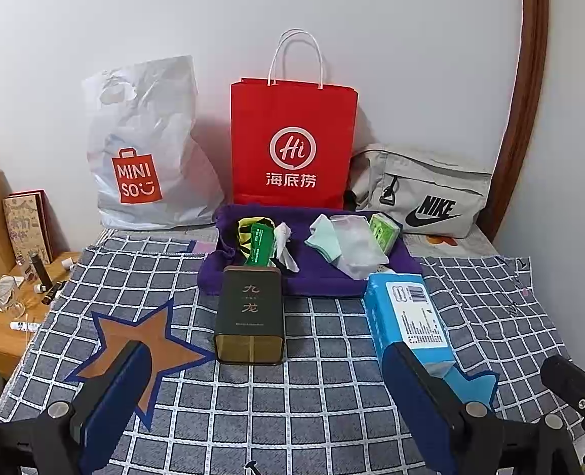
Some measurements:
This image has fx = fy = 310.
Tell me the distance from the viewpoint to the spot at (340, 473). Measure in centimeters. 25.5cm
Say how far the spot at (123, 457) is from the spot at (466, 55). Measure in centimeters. 96.6cm
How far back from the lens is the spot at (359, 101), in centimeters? 63.8cm
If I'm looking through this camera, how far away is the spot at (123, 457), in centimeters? 23.0cm
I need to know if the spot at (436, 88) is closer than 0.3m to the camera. No
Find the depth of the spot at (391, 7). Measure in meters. 0.514m
